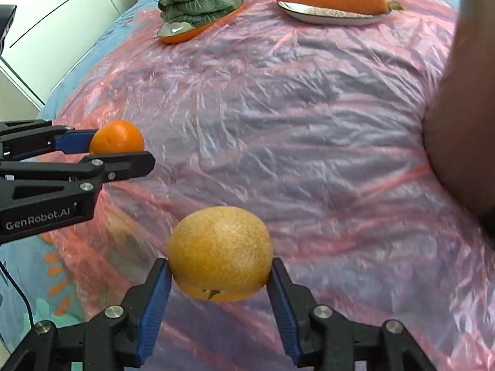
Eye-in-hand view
depth from camera for the orange
[A] 53 millimetres
[B] 155 millimetres
[C] 90 millimetres
Answer: [B] 155 millimetres
Let me know the depth of the yellow-brown pear.
[A] 582 millimetres
[B] 97 millimetres
[C] 320 millimetres
[D] 176 millimetres
Answer: [B] 97 millimetres
Width across the yellow-brown pear, please.
[A] 111 millimetres
[B] 72 millimetres
[C] 170 millimetres
[D] 47 millimetres
Answer: [D] 47 millimetres
Using depth, how far is the yellow-brown pear located at (220, 251) from the orange located at (116, 137)?
[A] 202 millimetres
[B] 109 millimetres
[C] 59 millimetres
Answer: [B] 109 millimetres
